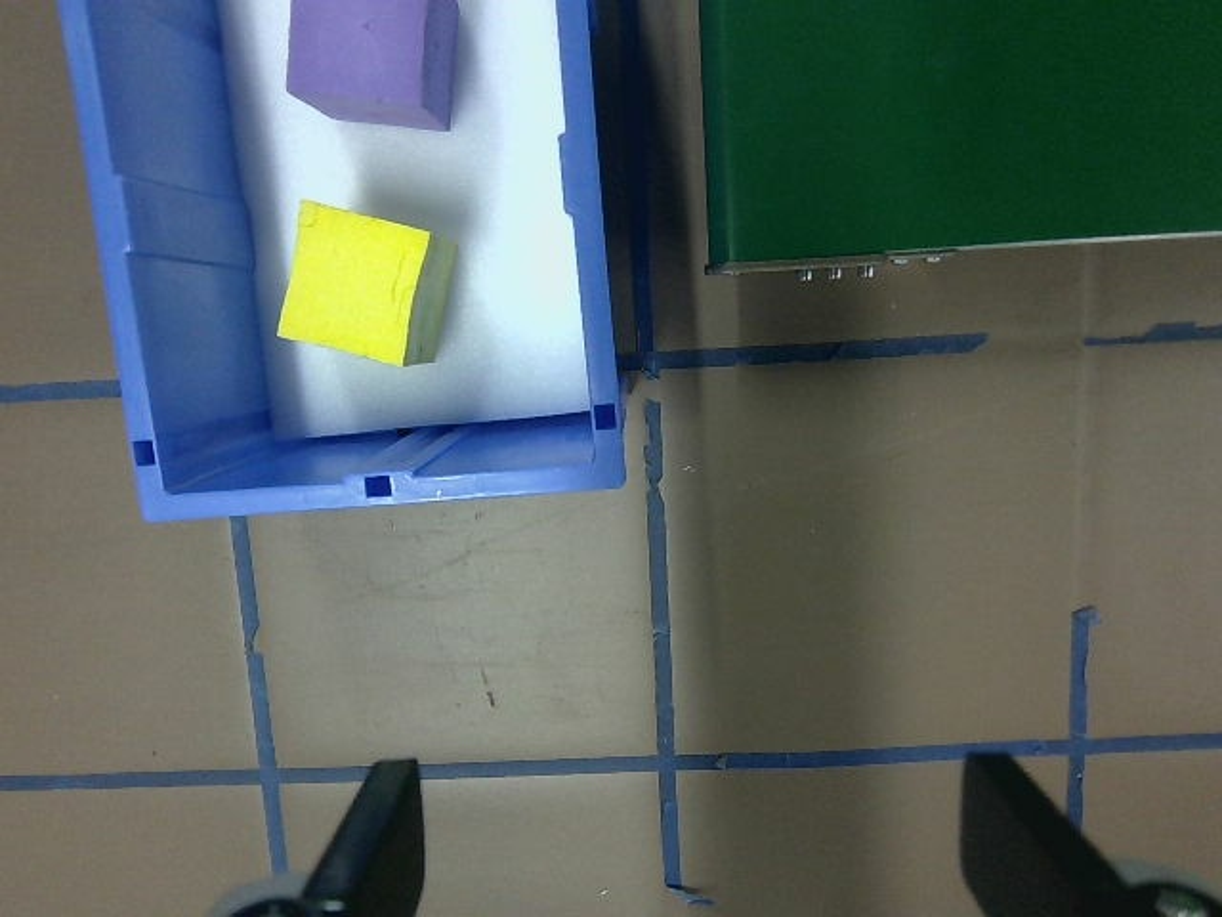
> Which way should the wrist camera pan, left or right, to bring the yellow block near [363, 291] to the middle of the image?
Left
> Looking at this photo's reflection in a mirror, which side of the picture is the purple block near [371, 62] on, right or left?
Right
> Scanning the photo from top to bottom, do you reach the purple block near [371, 62] after the yellow block near [363, 291]?
No
